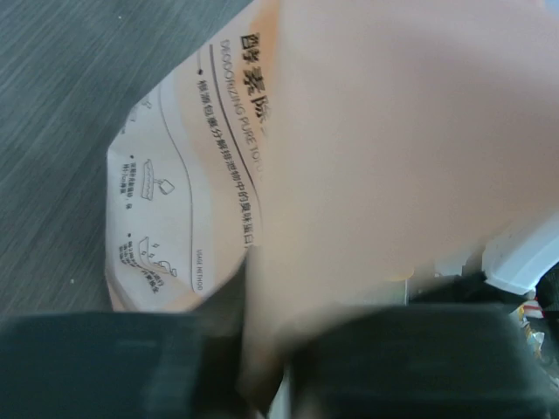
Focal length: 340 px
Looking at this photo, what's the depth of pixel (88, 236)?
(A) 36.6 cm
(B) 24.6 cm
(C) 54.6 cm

B

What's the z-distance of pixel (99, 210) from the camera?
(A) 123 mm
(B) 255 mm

B

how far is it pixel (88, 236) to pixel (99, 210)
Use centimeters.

2.1 cm.

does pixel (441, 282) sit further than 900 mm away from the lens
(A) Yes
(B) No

B

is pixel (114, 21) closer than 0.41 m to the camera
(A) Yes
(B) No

A

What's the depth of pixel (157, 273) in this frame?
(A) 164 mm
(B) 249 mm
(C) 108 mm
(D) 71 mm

A

